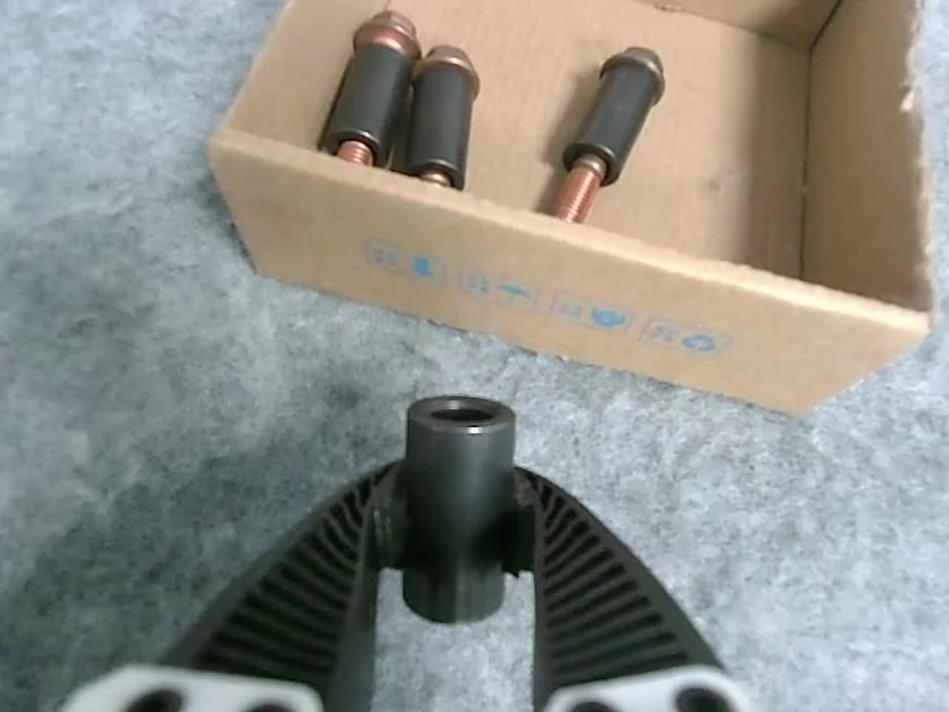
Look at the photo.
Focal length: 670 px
Query: Estimate the distance from the camera to the cardboard box at x=736, y=215. I need it in centimeters. Answer in JSON.
Result: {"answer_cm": 20.4}
Query: Work out how far the dark cylindrical metal sleeve at x=460, y=438 is from the camera's viewpoint. I need it in centimeters. Answer in JSON.
Result: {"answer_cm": 11.1}
Query: Quick question, how long is the dark cylindrical metal sleeve at x=460, y=438 in centimeters? Answer in JSON.
Result: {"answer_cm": 3.9}
